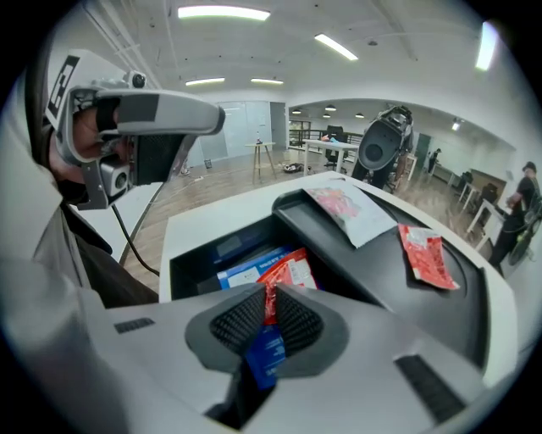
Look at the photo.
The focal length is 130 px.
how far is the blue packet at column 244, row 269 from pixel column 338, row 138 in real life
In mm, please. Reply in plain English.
Close to 2718 millimetres.
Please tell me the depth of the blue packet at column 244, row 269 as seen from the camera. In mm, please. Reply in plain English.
141 millimetres from the camera.
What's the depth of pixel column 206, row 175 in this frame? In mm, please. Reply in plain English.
3129 millimetres or so.
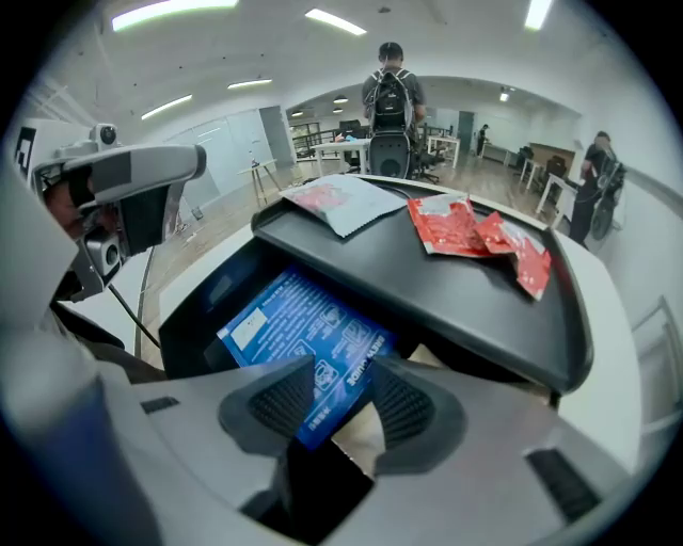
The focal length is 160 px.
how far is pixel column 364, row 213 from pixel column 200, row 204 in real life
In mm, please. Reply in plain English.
Close to 5359 millimetres.
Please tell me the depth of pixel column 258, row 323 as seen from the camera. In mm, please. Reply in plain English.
127 millimetres from the camera.
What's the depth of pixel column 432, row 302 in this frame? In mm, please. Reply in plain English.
65 millimetres or so.
